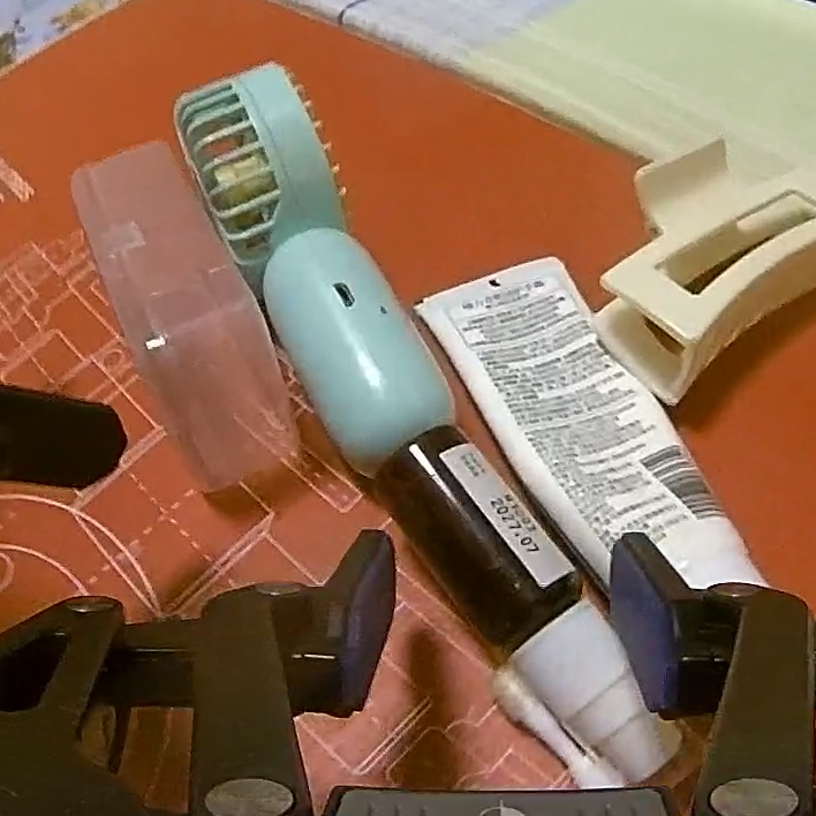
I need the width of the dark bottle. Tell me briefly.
The dark bottle: about 2.4 centimetres.
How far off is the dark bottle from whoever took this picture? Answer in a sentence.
The camera is 16.7 centimetres from the dark bottle.
